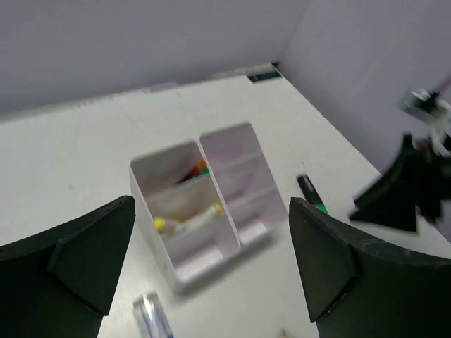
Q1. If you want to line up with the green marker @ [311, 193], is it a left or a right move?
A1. Right.

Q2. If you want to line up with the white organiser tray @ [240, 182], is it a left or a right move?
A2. Right.

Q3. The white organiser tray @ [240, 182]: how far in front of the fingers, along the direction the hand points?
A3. Approximately 19.8 centimeters.

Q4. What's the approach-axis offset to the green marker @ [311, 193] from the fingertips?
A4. Approximately 21.9 centimeters.

